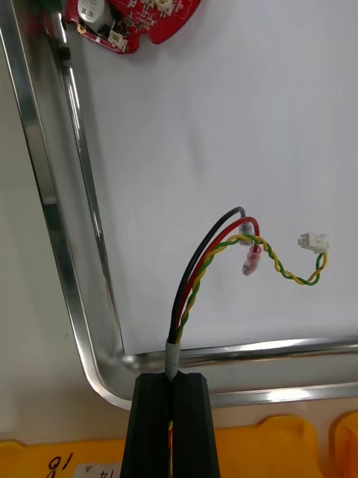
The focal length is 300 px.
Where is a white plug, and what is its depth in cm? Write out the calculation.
Pixel: (317, 244)
Opposite edges: (297, 241), (328, 244)
Size in pixels = sqrt((328 - 297)^2 + (244 - 241)^2) = 31 px
True size ≈ 2.1 cm
Depth = focal length * true size / size in pixels = 300 * 2.1 / 31 = 20.3 cm
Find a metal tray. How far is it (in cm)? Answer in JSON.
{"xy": [42, 77], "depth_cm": 16.2}
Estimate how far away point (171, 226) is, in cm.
20.1
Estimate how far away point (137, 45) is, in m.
0.165
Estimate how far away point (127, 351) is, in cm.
22.6
